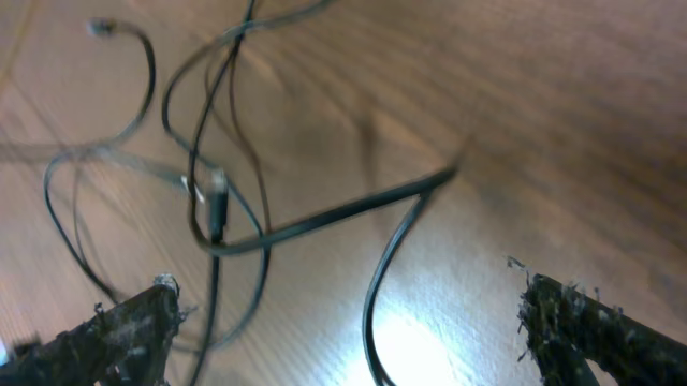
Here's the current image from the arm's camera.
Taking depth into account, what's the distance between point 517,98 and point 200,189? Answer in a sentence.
As the crow flies, point 517,98 to point 200,189 is 0.246 m.
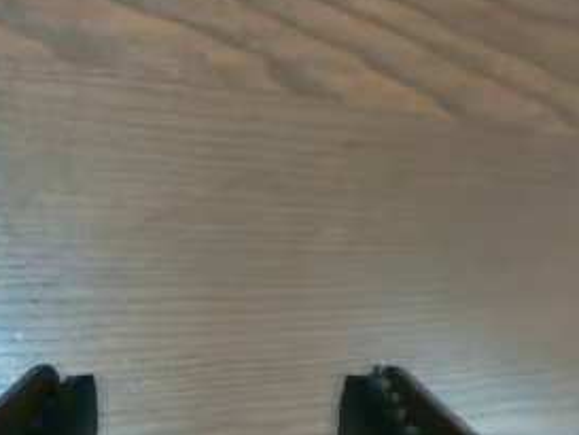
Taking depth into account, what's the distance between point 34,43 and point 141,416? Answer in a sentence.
As the crow flies, point 34,43 to point 141,416 is 0.145 m.
